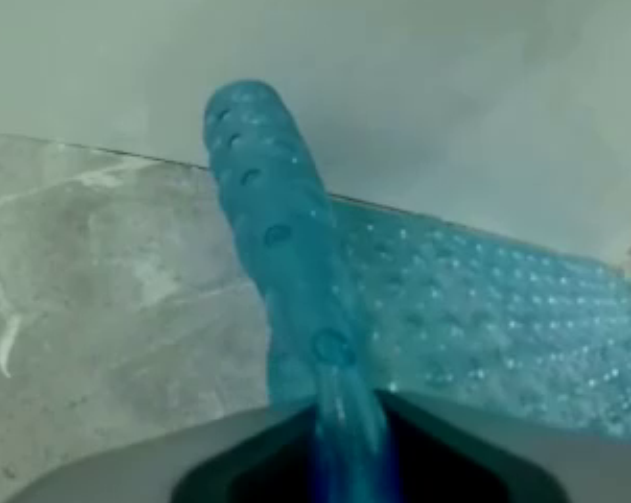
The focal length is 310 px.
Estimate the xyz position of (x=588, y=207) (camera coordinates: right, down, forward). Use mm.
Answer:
(518, -81, 475)

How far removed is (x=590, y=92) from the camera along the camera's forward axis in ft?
1.038

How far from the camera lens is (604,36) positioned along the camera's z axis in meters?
0.260

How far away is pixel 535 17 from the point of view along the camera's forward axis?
251mm

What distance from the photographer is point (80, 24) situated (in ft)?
0.742

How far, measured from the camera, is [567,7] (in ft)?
0.785

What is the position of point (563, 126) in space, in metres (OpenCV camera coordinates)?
(0.348, -0.178, 0.351)

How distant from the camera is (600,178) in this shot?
1.406 feet

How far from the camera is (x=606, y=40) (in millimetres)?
264

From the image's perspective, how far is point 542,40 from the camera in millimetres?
269

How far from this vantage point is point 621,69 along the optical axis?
0.292m
